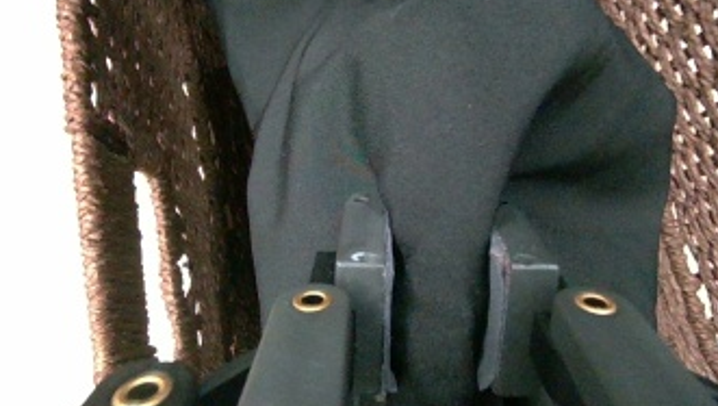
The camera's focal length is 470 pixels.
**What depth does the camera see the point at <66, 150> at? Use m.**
Approx. 0.295 m

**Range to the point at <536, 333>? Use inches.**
Approx. 2.8 in

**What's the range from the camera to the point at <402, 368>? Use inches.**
Approx. 3.2 in

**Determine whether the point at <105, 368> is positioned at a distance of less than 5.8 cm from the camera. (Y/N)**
N

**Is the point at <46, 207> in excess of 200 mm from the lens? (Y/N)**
Y

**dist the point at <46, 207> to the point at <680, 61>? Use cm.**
Approx. 35.8 cm

